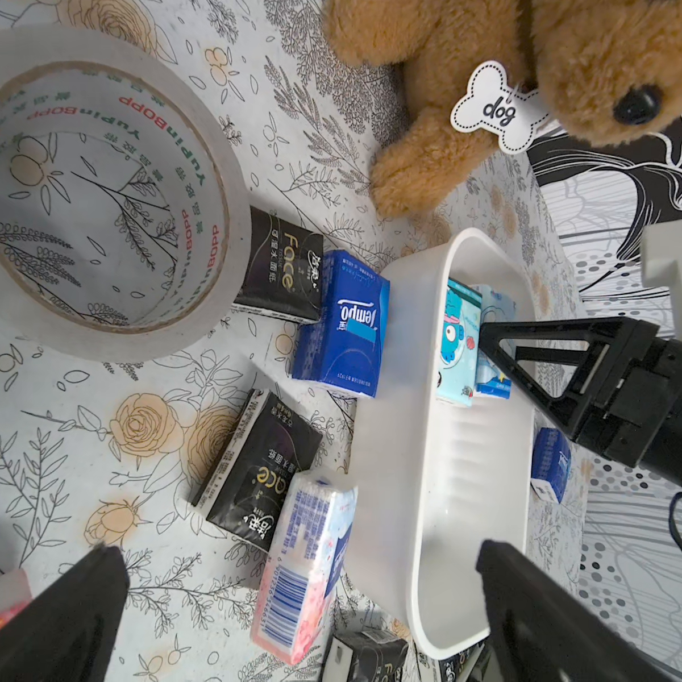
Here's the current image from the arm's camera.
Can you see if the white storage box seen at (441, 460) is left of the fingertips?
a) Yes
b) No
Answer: b) No
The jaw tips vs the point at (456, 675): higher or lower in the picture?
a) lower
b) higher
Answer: b) higher
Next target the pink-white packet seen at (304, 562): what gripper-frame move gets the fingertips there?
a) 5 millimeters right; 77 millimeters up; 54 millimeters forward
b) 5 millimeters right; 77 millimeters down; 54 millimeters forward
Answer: b) 5 millimeters right; 77 millimeters down; 54 millimeters forward
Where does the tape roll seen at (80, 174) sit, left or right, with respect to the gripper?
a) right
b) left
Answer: b) left
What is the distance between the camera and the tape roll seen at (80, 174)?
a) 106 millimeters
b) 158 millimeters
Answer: b) 158 millimeters
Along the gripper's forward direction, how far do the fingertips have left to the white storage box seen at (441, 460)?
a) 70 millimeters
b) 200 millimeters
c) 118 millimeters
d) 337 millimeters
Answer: b) 200 millimeters
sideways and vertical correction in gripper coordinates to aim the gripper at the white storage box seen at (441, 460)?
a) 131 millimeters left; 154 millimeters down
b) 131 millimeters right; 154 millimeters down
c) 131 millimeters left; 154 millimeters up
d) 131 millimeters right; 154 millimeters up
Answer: b) 131 millimeters right; 154 millimeters down
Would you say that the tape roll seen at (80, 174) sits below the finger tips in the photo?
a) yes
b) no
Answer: b) no
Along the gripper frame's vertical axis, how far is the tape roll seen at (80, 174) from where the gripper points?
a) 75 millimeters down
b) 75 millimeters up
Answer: b) 75 millimeters up
